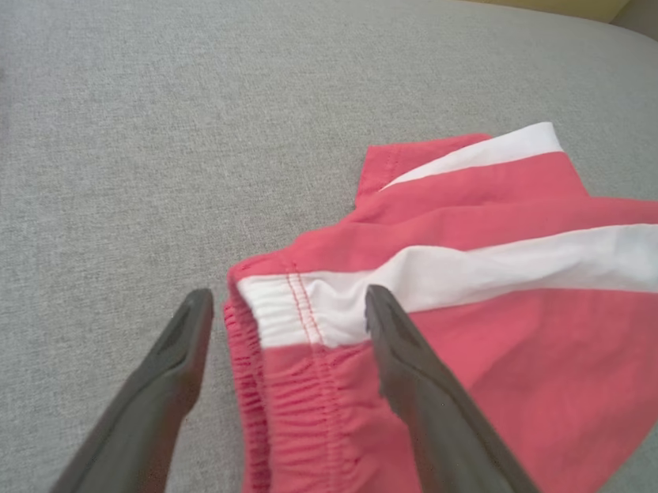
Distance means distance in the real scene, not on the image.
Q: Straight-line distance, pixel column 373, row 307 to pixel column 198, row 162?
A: Approximately 139mm.
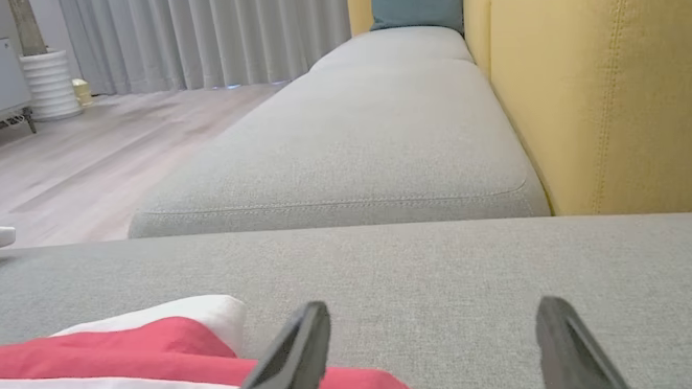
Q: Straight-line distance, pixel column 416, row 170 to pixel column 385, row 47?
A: Approximately 1411mm.
